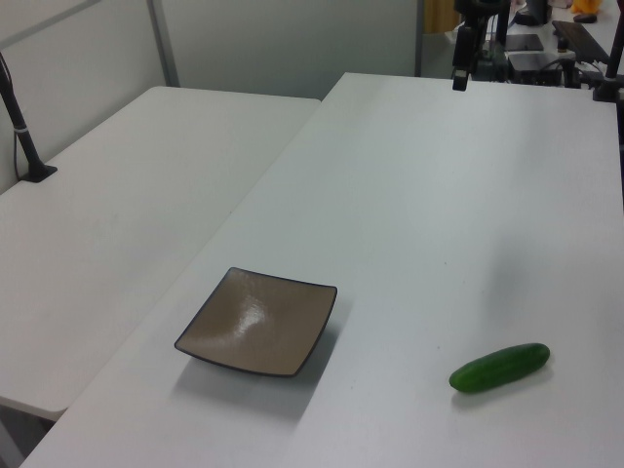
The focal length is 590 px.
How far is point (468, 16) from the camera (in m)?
0.925
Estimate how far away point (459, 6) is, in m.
0.929
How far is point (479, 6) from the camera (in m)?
0.913
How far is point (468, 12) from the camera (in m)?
0.922
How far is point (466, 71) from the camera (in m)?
0.959
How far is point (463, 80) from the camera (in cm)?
96.1
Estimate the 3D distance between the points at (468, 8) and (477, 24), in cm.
2.9
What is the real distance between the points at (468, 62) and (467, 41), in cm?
3.2
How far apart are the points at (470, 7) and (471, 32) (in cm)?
4.4
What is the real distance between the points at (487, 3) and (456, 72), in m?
0.110
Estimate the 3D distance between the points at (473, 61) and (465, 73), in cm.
9.5
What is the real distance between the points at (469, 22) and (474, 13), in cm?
1.6
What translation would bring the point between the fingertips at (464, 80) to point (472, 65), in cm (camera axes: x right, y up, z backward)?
2.0, 3.2, -2.5
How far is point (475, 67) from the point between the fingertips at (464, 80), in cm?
4.6
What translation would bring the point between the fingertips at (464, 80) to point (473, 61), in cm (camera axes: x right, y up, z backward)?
2.1, 3.8, -2.1
